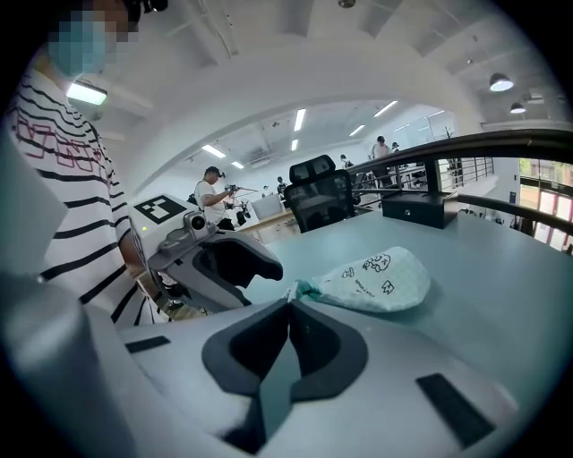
Which is nearer in depth, the spot at pixel (189, 132) or the spot at pixel (187, 209)?
a. the spot at pixel (189, 132) b. the spot at pixel (187, 209)
Answer: b. the spot at pixel (187, 209)
The spot at pixel (239, 180) is further than the spot at pixel (246, 239) by how much?
a. 898.0 centimetres b. 475.4 centimetres
Answer: b. 475.4 centimetres
Give me the direct distance from the spot at pixel (187, 209) to the spot at pixel (183, 284).
a. 10.5 centimetres b. 46.1 centimetres c. 22.0 centimetres
Answer: a. 10.5 centimetres
I need the depth offset of the spot at pixel (330, 191) relative to the spot at pixel (183, 284), please.
a. 62.2 centimetres b. 87.1 centimetres
Answer: b. 87.1 centimetres
The spot at pixel (189, 132) to the spot at pixel (239, 180), how far?
a. 768.2 centimetres b. 519.5 centimetres c. 351.3 centimetres d. 1136.0 centimetres
Answer: c. 351.3 centimetres
